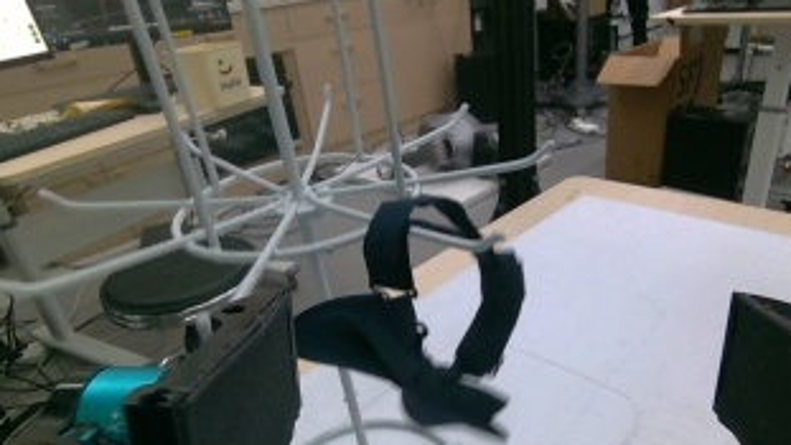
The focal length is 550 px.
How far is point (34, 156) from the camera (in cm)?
117.0
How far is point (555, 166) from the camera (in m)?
2.74
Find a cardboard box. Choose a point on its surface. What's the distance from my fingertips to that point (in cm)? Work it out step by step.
Where the fingertips would meet: at (500, 331), depth ≈ 11.4 cm
Cardboard box: at (214, 67), depth ≈ 138.9 cm
Forward = object depth - fingertip depth = 138.9 - 11.4 = 127.5 cm
Right of the fingertips ≈ -61.2 cm
Down from the fingertips ≈ -58.3 cm
Total distance = √(forward² + right² + down²) = √(127.5² + (-61.2)² + (-58.3)²) = 153.0 cm
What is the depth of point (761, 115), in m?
1.86
